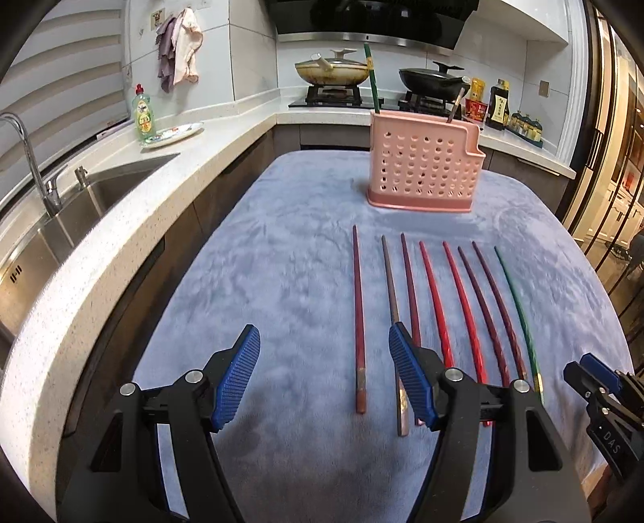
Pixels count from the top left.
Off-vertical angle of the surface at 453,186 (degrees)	0°
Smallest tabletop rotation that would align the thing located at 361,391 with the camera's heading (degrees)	5°
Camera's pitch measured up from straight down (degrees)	46°
